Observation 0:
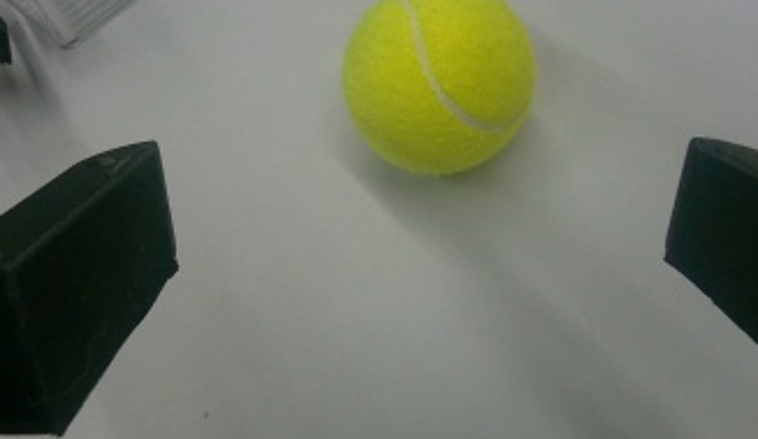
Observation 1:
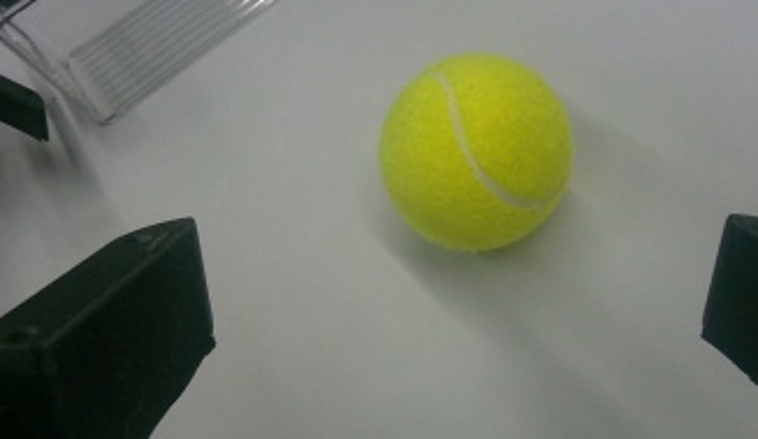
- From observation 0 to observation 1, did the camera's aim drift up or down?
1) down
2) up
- 2)
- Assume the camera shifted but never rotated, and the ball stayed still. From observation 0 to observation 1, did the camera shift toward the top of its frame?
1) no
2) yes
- 2)
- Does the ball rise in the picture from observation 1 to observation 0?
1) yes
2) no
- 1)
